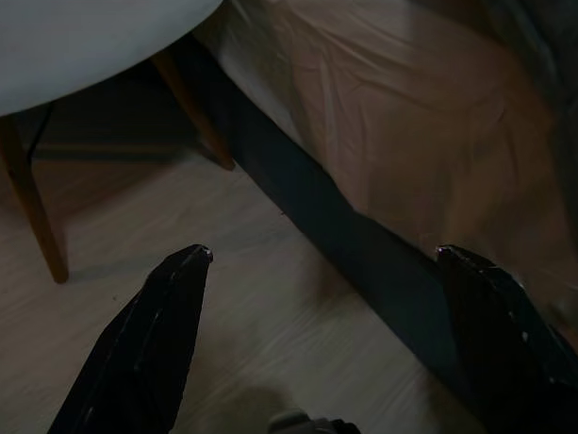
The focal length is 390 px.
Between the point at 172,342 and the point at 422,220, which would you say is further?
the point at 422,220

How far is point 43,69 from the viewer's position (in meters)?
0.318

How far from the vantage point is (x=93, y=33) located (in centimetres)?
34.5

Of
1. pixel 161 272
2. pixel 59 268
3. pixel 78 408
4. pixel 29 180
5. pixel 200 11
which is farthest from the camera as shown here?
pixel 59 268

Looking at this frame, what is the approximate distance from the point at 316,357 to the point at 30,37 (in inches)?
20.89

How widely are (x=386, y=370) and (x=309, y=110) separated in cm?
41.2

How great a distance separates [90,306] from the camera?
619 mm

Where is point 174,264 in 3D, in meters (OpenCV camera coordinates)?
(-0.027, 0.011, 0.092)

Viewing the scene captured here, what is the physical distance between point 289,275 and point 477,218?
372mm

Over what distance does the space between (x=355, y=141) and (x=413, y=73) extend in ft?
0.350

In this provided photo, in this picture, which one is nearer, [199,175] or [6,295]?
[6,295]

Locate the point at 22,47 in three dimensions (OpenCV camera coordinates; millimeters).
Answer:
(-220, -140, 319)

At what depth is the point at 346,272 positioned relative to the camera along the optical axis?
2.143 feet

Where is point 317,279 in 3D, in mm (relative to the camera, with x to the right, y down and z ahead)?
(49, 109, 671)

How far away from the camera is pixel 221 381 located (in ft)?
1.881

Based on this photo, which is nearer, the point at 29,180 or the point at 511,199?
the point at 511,199

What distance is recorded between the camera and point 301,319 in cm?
63.1

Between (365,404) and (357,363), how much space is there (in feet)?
0.191

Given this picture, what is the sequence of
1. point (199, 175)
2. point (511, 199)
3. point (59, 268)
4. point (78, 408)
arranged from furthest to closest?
point (199, 175)
point (59, 268)
point (511, 199)
point (78, 408)

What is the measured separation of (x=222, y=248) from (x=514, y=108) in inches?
20.59

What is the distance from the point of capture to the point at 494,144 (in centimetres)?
31.1

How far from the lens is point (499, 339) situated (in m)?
0.076

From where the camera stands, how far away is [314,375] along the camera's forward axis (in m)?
0.588
